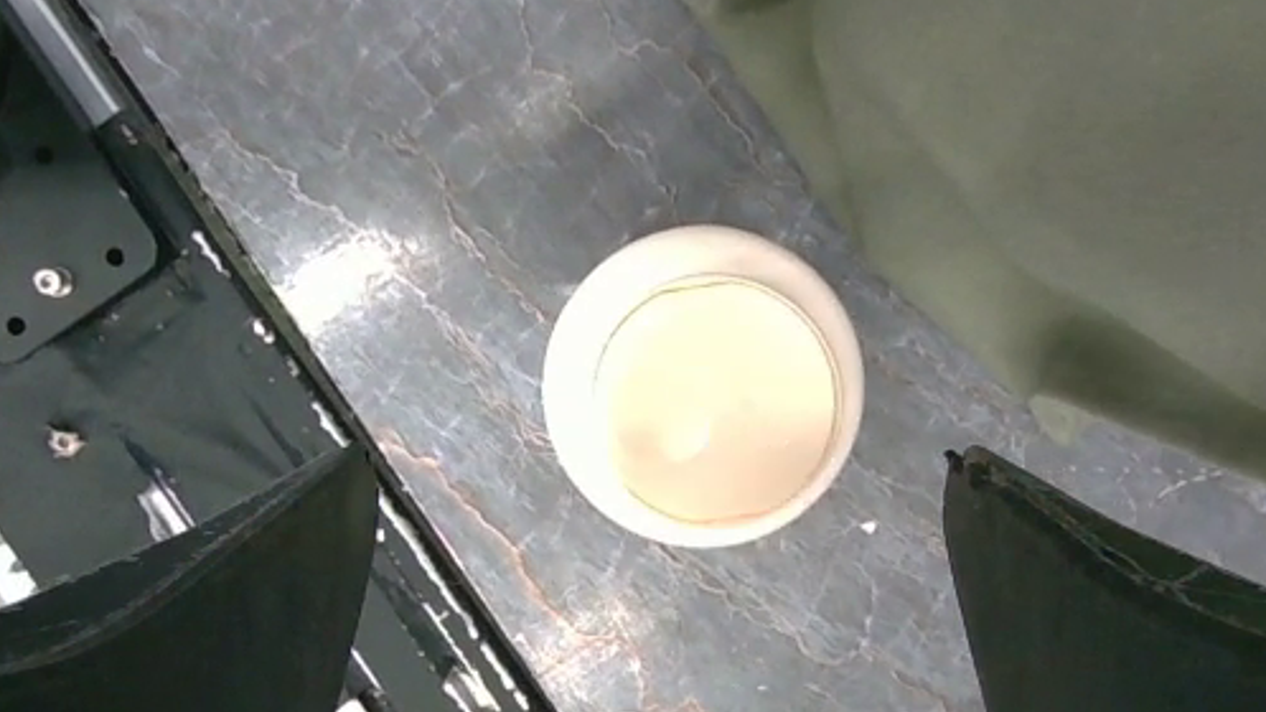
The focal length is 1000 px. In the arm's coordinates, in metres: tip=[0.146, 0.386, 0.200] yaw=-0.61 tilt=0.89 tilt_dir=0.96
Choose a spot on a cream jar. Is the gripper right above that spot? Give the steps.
Cream jar: at (702, 385)
Where the gripper would land: (657, 462)
Error right in the picture ~ 0.008 m
Error up in the picture ~ 0.014 m
Picture right, in the arm's axes = (cos(yaw), sin(yaw)) = (cos(-0.61), sin(-0.61)) = (0.820, -0.573)
Picture up, in the arm's axes = (-sin(yaw), cos(yaw)) = (0.573, 0.820)
Move = error right * picture right + error up * picture up = 0.008 * (0.820, -0.573) + 0.014 * (0.573, 0.820) = (0.015, 0.007) m
Target = tip + move = (0.146, 0.386) + (0.015, 0.007) = (0.161, 0.393) m
Distance to move = sqrt(0.015**2 + 0.007**2) = 0.017 m
Lined up (within 0.02 m)? 0.017 < 0.02, so yes
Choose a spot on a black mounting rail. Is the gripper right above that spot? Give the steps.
Black mounting rail: at (85, 291)
Where the gripper would land: (657, 462)
Error right in the picture ~ -0.188 m
Error up in the picture ~ 0.043 m
Picture right, in the arm's axes = (cos(yaw), sin(yaw)) = (cos(-0.61), sin(-0.61)) = (0.820, -0.573)
Picture up, in the arm's axes = (-sin(yaw), cos(yaw)) = (0.573, 0.820)
Move = error right * picture right + error up * picture up = -0.188 * (0.820, -0.573) + 0.043 * (0.573, 0.820) = (-0.130, 0.143) m
Target = tip + move = (0.146, 0.386) + (-0.130, 0.143) = (0.016, 0.529) m
Distance to move = sqrt((-0.130)**2 + 0.143**2) = 0.193 m
Lined up (within 0.02 m)? 0.193 >= 0.02, so no
